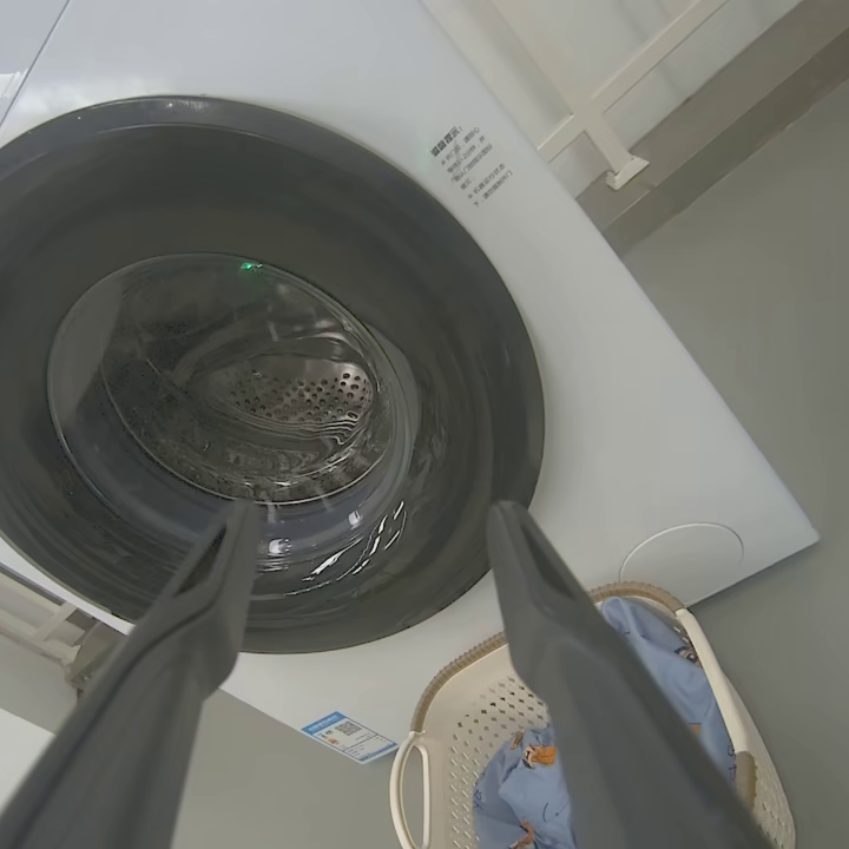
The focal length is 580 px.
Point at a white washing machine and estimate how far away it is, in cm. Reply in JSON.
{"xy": [177, 263], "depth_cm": 40.3}
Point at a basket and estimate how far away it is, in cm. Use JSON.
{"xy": [476, 705], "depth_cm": 60.8}
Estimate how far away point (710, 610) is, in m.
0.573
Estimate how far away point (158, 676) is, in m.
0.073
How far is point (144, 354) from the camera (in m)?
0.475
